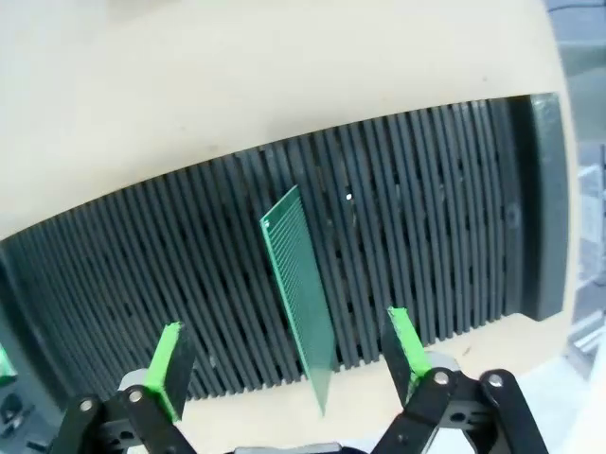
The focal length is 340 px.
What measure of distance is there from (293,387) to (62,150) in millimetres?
270

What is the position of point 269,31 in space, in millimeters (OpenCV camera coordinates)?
(-25, -137, 201)

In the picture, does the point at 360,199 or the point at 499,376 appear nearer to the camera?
the point at 499,376

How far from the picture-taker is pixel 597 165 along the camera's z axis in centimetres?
102.4

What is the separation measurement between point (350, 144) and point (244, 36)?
0.339 ft

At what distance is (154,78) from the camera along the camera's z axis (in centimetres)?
20.4

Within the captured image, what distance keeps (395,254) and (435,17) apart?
6.98 inches

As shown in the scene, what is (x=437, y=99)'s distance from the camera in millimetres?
219

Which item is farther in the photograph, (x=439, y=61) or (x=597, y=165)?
(x=597, y=165)

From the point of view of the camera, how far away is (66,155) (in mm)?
211

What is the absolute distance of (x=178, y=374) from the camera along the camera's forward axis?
0.108 meters

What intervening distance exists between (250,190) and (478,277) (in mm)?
181

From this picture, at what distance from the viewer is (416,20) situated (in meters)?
0.202

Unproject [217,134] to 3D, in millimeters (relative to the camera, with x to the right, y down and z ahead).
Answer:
(-60, -68, 218)

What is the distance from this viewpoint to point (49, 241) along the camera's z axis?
208 mm

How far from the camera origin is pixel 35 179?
21.3cm
